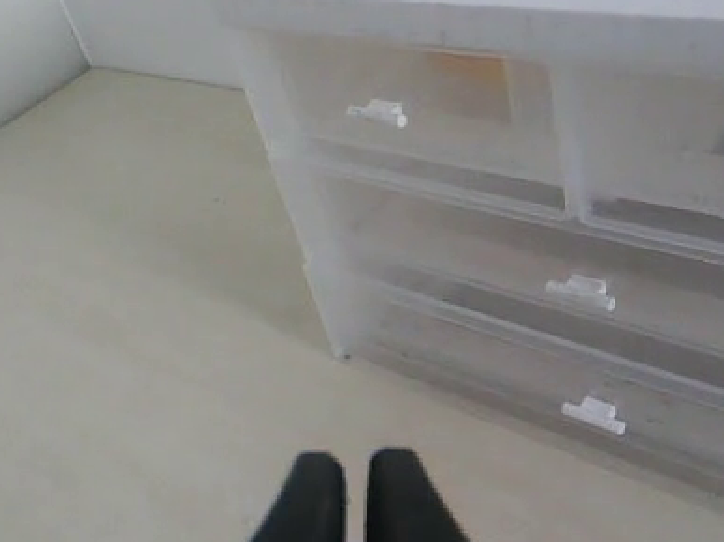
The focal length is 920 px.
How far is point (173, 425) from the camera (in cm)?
56.2
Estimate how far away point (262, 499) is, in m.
0.496
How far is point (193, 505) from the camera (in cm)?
50.6
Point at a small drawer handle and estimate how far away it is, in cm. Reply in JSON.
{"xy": [593, 412], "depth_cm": 44.8}
